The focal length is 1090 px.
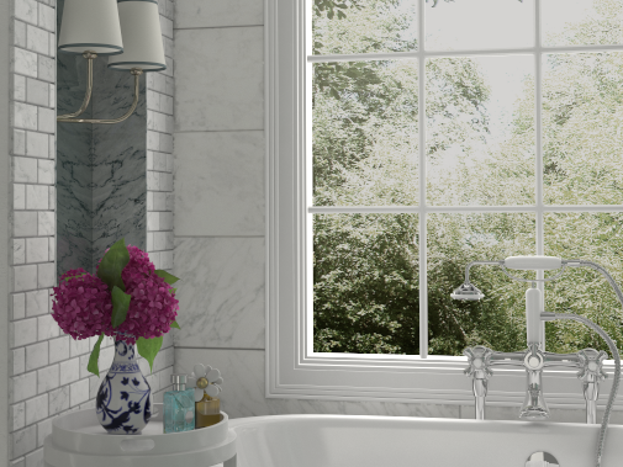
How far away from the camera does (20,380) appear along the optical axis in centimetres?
267

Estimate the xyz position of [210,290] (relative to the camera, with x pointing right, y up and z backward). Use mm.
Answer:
(-351, -196, -3788)

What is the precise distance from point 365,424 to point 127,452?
3.82 ft

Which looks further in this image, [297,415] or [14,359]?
[297,415]

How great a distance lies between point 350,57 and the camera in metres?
3.71

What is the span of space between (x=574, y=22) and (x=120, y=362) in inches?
263

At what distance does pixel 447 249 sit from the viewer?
28.6 feet

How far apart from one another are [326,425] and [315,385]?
1.04 ft

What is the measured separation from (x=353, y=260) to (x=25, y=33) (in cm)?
630

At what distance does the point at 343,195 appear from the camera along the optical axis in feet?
29.1

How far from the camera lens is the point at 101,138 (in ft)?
11.7

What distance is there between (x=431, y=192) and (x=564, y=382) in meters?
5.22

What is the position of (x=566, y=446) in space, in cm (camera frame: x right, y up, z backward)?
(75, -63, -328)

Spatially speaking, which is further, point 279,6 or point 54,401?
point 279,6

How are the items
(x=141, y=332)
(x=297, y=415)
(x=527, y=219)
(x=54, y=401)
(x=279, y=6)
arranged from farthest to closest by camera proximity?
(x=527, y=219) > (x=279, y=6) > (x=297, y=415) > (x=54, y=401) > (x=141, y=332)

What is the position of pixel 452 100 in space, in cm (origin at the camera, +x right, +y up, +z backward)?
(111, 106, -867)

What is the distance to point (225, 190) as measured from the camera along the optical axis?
3770mm

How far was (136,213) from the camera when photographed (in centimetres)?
354

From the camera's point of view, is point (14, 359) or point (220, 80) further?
point (220, 80)

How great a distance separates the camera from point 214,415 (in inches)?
327

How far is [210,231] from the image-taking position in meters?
3.78

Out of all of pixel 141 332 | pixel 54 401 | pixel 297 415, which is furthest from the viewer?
pixel 297 415

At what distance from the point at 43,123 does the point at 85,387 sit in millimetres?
767
